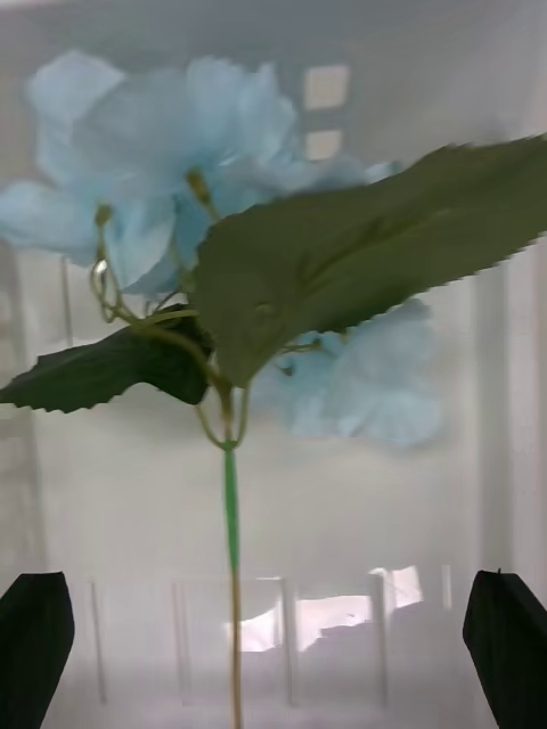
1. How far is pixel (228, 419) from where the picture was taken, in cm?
23.3 cm.
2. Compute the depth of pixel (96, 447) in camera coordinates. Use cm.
24.4 cm.
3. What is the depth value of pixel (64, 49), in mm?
239 mm.
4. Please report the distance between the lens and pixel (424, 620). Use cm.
23.7 cm.
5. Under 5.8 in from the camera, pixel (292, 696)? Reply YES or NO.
NO.
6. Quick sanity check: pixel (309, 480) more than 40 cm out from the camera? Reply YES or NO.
NO.
